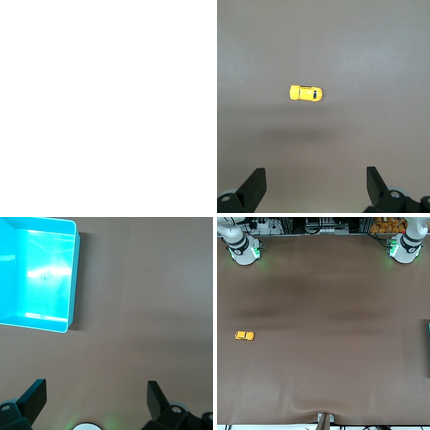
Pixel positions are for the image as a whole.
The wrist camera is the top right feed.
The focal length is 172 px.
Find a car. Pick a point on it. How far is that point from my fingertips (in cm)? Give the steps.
Where the fingertips would meet: pixel (316, 169), depth ≈ 16.4 cm
Car: pixel (306, 93), depth ≈ 55.1 cm
Forward = object depth − fingertip depth = 55.1 − 16.4 = 38.7 cm
Right of the fingertips ≈ -5.9 cm
Down from the fingertips ≈ -10.4 cm
Straight-line distance = √(forward² + right² + down²) = √(38.7² + (-5.9)² + (-10.4)²) = 40.5 cm
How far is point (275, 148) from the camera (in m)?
0.616
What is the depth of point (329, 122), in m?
0.590
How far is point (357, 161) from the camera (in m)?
0.600
